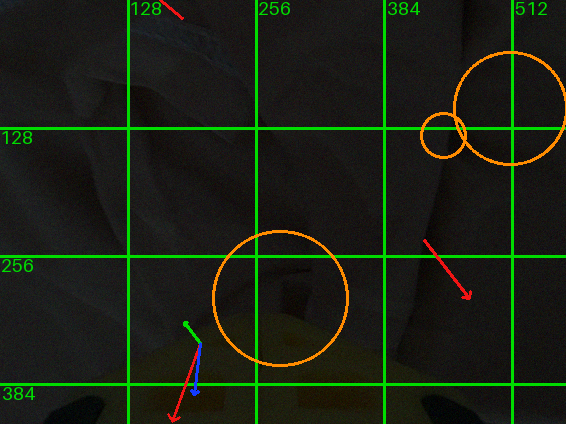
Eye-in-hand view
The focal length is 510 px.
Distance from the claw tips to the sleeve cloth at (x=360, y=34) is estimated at 6.3 cm.
